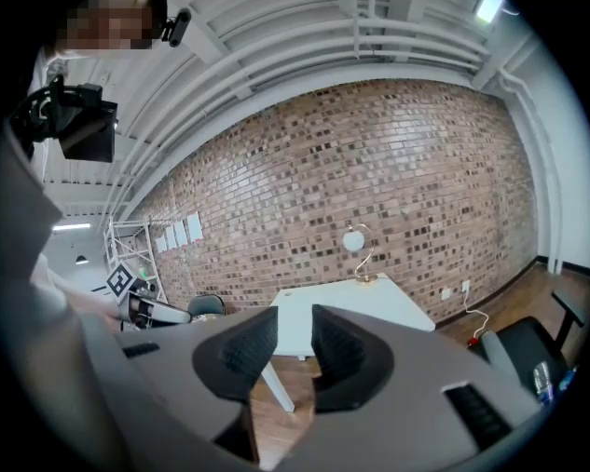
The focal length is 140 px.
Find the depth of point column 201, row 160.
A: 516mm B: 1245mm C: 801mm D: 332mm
B

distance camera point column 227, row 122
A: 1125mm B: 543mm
A

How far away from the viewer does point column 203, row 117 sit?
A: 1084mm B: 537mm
A

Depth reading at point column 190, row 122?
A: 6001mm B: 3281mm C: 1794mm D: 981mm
D

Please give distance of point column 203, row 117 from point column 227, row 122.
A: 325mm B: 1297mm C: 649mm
A

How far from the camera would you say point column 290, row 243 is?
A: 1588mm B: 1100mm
B

